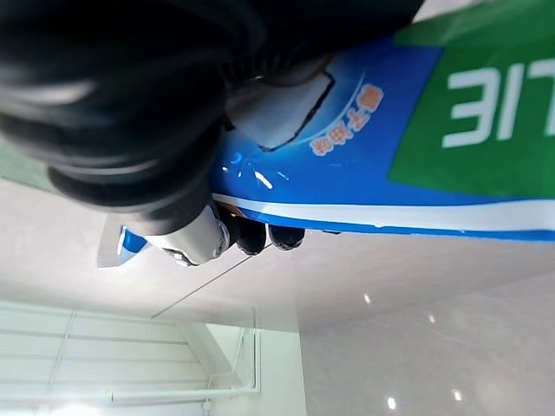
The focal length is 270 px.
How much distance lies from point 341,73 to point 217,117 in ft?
0.121

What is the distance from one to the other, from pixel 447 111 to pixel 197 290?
3.455ft

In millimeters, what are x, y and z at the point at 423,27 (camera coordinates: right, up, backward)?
(35, 43, -60)

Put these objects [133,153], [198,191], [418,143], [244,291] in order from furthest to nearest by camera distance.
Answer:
[244,291], [418,143], [198,191], [133,153]

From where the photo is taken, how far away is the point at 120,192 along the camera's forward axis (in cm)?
7.1

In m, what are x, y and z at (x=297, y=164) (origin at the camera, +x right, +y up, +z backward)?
(0.011, 0.019, -0.093)

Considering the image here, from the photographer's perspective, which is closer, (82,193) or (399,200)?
(82,193)

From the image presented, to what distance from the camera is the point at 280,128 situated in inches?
3.62

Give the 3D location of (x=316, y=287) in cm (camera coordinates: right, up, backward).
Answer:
(20.4, -26.3, -108.3)

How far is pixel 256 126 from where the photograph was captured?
3.75 inches

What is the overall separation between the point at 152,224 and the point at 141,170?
0.026m

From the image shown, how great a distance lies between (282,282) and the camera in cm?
102.3

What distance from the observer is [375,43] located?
0.067 m

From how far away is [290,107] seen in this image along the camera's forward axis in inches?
3.56

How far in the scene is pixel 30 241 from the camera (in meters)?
0.712

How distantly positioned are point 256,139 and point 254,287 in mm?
988

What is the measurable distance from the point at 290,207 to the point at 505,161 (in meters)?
0.061

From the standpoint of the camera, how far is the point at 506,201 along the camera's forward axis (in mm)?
68

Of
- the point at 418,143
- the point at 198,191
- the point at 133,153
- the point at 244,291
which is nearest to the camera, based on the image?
the point at 133,153

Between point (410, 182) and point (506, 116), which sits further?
point (410, 182)

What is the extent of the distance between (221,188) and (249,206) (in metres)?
0.013

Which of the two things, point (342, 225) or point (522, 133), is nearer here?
point (522, 133)

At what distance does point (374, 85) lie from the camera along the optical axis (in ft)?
0.224
